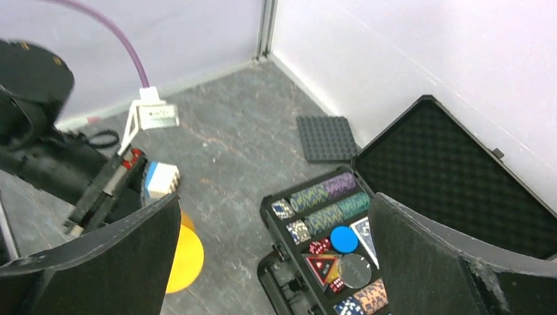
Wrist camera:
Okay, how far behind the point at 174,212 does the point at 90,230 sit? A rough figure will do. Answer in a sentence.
Depth difference is 161 millimeters.

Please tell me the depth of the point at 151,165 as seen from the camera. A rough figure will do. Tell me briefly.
Estimated at 339 millimeters.

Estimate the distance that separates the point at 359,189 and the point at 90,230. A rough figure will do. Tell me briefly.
About 492 millimeters apart.

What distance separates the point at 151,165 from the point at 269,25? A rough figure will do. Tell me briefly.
721 millimeters or so.

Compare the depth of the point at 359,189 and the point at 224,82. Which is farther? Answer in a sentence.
I think the point at 224,82.

